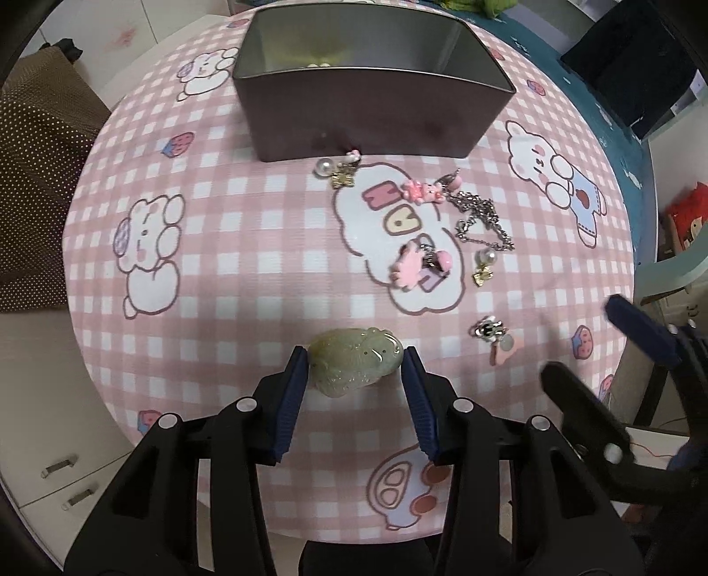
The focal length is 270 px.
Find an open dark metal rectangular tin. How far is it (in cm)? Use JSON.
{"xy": [367, 110], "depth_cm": 11.5}
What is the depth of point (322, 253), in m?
0.142
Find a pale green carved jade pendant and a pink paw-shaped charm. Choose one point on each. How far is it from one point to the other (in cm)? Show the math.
Pale green carved jade pendant: at (354, 365), depth ≈ 11.1 cm
Pink paw-shaped charm: at (409, 266), depth ≈ 13.9 cm
Difference in the image plane ≈ 5.2 cm
Depth difference = 13.9 - 11.1 = 2.8 cm
Distance = sqrt(difference in the image plane^2 + depth difference^2) = sqrt(5.2^2 + 2.8^2) = 5.9 cm
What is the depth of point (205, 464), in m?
0.115
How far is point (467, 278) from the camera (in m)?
0.148
